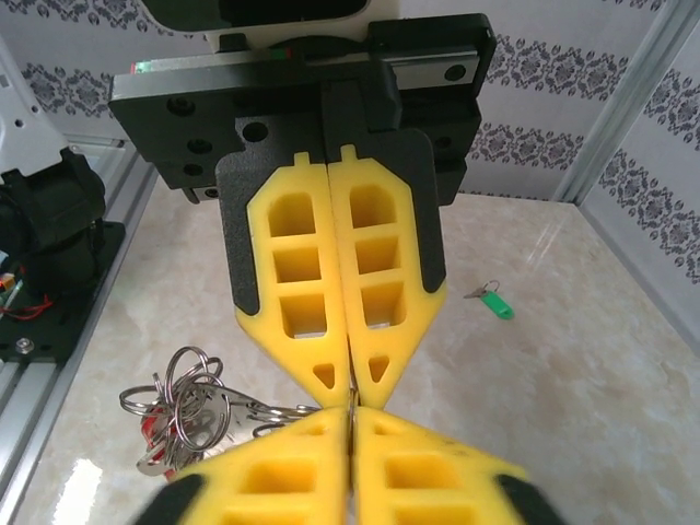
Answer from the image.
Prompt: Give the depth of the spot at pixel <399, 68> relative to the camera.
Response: 0.118 metres.

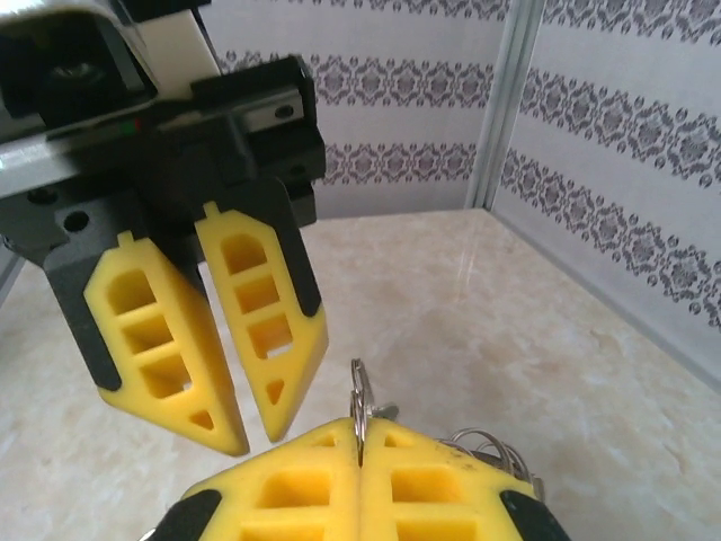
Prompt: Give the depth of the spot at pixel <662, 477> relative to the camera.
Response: 0.364 metres.

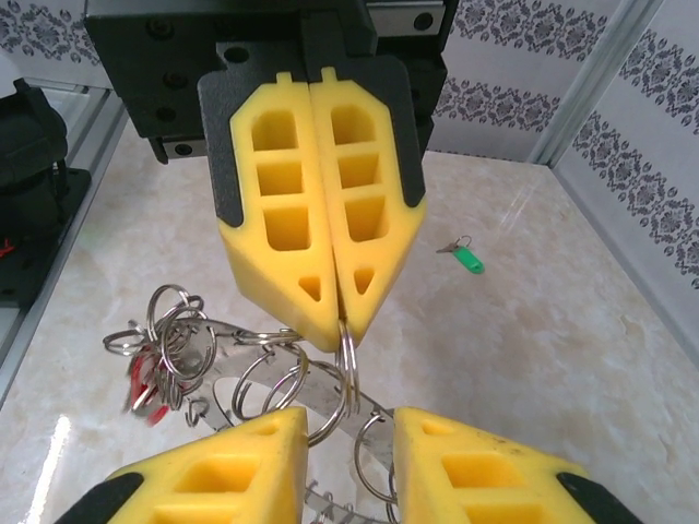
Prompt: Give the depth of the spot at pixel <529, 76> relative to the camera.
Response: 0.723 metres.

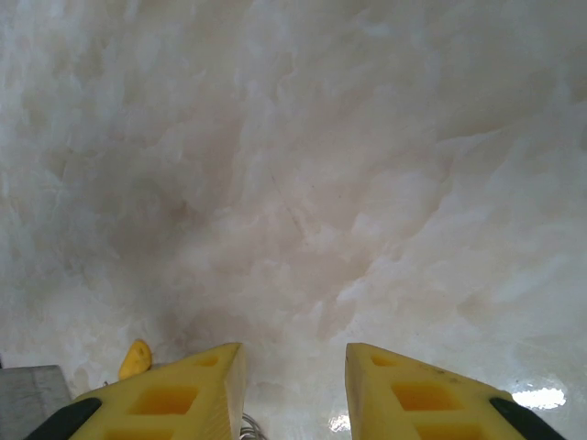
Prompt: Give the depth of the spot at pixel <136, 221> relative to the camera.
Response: 0.250 metres.

